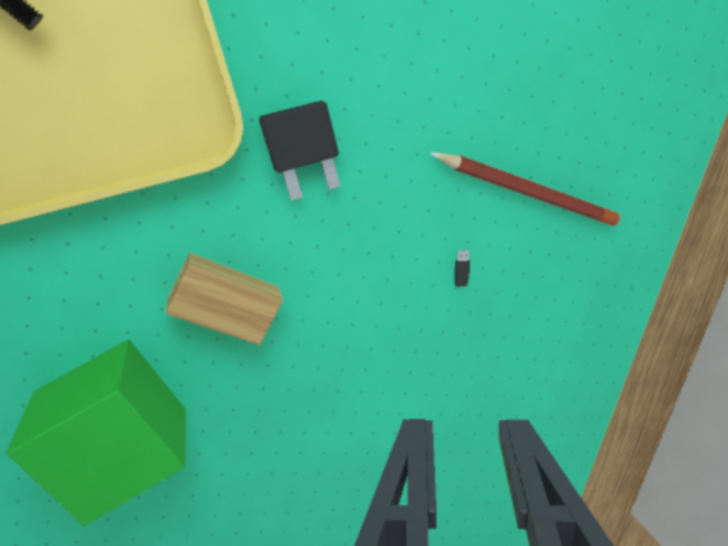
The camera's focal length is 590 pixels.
<question>Check whether the distance from the camera to the cube at (102, 434) is below 0.14 meters. Answer yes or no.</question>
<answer>No</answer>
<question>Is the plug at (301, 143) more than 0.4 meters from where the picture was taken? Answer yes or no.</question>
<answer>No</answer>
<question>Is the block at (223, 299) more distant from the camera than 0.66 meters? Answer yes or no.</question>
<answer>No</answer>
<question>Which is nearer to the camera, would you say: the pencil at (528, 188) or the point at (677, 440)? Use a full sentence.</question>
<answer>In the comparison between the pencil at (528, 188) and the point at (677, 440), the closer to the camera is the pencil at (528, 188).</answer>
<question>distance camera the point at (425, 334)
[m] Use a full sentence.</question>
<answer>Along the camera's viewing axis, the point at (425, 334) is 0.39 meters out.</answer>
<question>How far apart are the pencil at (528, 188) and the block at (223, 299) in real space, point to point? [m] Use a full sentence.</question>
<answer>The real-world distance between the pencil at (528, 188) and the block at (223, 299) is approximately 0.20 meters.</answer>
